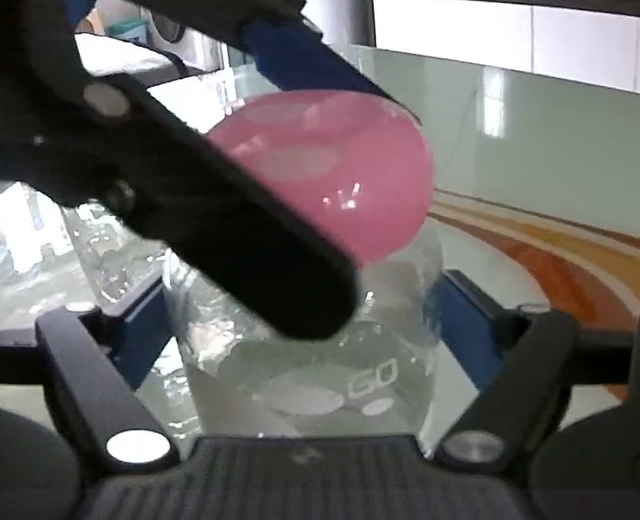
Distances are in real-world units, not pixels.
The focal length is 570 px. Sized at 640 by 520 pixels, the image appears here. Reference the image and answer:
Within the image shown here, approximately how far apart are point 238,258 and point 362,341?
41 mm

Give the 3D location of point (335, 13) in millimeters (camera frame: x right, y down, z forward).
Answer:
(62, -966, 2104)

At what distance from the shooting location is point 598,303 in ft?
0.828

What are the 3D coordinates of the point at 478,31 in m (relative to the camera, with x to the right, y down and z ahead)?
(0.515, -0.713, 1.671)

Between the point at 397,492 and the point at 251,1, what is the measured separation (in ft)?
0.422

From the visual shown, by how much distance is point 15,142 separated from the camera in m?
0.069

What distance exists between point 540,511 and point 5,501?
0.057 metres

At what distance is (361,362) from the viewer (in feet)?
0.394

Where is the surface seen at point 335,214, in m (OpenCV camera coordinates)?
(0.003, -0.008, 0.104)

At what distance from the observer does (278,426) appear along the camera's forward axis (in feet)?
0.398

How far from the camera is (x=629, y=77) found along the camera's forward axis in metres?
1.367

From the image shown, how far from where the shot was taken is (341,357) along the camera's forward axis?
119 millimetres

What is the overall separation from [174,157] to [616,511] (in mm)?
74

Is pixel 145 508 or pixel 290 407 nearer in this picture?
pixel 145 508

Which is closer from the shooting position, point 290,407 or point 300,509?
point 300,509

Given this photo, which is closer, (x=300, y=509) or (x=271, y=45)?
(x=300, y=509)

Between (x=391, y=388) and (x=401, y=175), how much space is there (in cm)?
4.8

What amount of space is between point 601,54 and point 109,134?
1649 millimetres

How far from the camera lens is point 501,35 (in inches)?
63.74

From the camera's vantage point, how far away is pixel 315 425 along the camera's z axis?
12.1 centimetres

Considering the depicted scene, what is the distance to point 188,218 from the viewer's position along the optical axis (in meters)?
0.084
